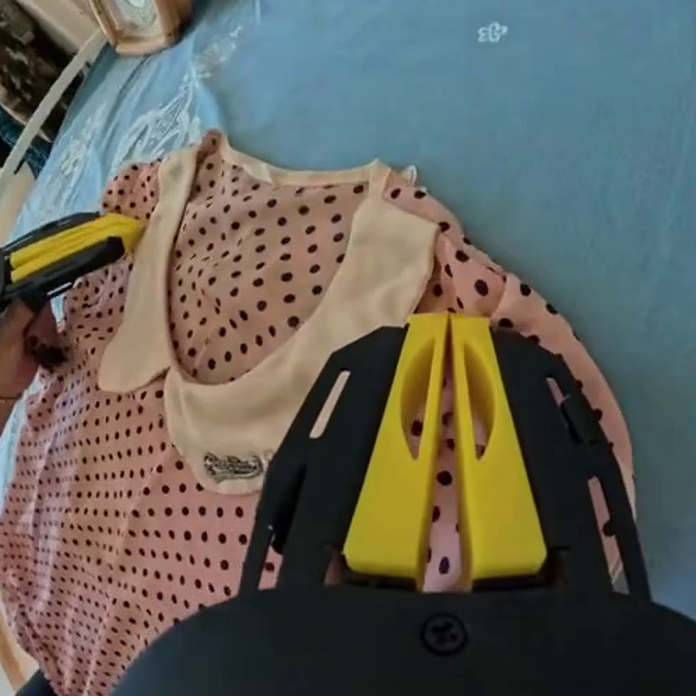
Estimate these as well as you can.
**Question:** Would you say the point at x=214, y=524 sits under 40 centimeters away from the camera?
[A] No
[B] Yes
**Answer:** [B] Yes

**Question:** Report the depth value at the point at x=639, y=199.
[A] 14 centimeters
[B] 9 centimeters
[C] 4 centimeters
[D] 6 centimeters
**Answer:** [A] 14 centimeters

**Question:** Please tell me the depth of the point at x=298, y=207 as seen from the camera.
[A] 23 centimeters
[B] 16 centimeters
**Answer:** [A] 23 centimeters

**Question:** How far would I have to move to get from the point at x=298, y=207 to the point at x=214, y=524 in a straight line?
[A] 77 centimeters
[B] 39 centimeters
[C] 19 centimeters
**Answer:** [C] 19 centimeters

